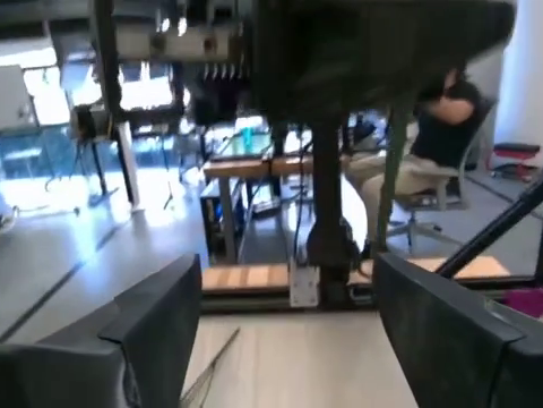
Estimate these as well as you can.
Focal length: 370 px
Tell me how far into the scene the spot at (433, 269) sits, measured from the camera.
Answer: Roughly 66.4 centimeters.
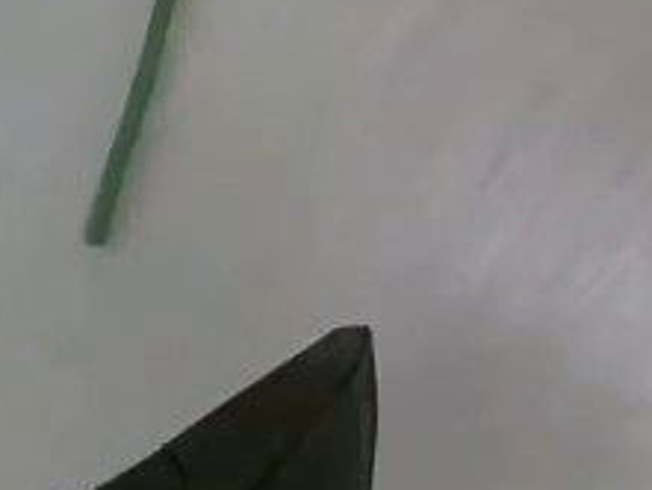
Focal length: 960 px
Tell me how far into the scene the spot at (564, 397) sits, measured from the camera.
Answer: Roughly 21.2 centimeters.
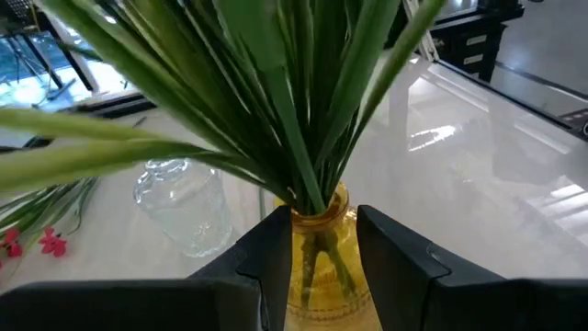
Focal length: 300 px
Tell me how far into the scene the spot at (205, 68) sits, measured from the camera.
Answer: Roughly 8.4 centimeters.
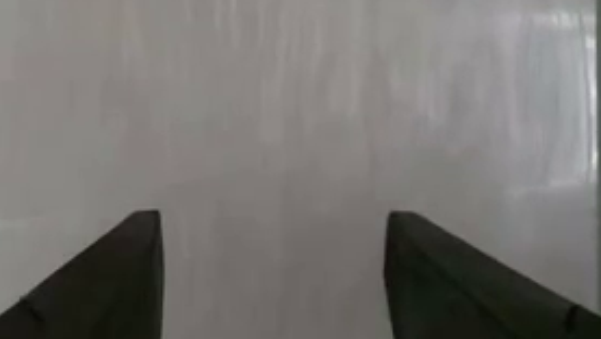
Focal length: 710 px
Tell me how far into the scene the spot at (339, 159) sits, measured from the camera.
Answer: Roughly 14.6 centimeters.
